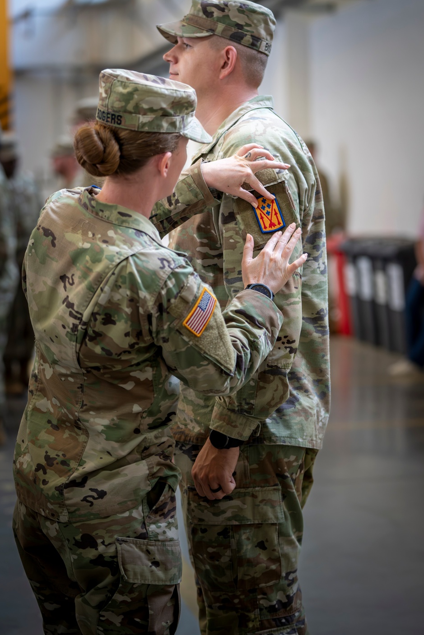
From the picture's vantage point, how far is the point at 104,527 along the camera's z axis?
3040 millimetres

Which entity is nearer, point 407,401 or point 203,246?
point 203,246

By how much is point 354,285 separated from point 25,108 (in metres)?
18.0

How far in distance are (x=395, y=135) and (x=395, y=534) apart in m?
9.76

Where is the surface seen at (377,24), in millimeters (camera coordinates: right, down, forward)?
(1819, -3219, 16804)

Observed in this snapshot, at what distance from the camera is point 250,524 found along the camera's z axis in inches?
145

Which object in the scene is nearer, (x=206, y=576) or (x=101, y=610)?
(x=101, y=610)

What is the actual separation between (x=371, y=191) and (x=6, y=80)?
12.9m

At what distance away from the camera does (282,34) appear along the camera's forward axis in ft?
66.9

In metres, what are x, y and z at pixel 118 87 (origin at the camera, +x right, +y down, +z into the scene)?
(-0.18, -0.44, 2.93)

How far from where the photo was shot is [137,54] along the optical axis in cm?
3197

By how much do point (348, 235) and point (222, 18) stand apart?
559 inches

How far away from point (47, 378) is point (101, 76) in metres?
0.63

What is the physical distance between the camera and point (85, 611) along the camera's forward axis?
10.2 ft

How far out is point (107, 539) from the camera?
3.04 metres

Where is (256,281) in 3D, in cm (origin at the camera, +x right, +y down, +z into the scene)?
(9, -8, 329)

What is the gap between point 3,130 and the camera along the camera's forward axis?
2921cm

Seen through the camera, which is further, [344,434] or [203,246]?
[344,434]

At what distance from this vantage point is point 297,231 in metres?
3.43

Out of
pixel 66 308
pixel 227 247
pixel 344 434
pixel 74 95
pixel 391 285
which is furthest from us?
pixel 74 95

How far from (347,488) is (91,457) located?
5165 millimetres

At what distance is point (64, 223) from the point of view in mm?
3065

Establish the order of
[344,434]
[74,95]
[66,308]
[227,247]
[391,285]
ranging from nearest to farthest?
1. [66,308]
2. [227,247]
3. [344,434]
4. [391,285]
5. [74,95]
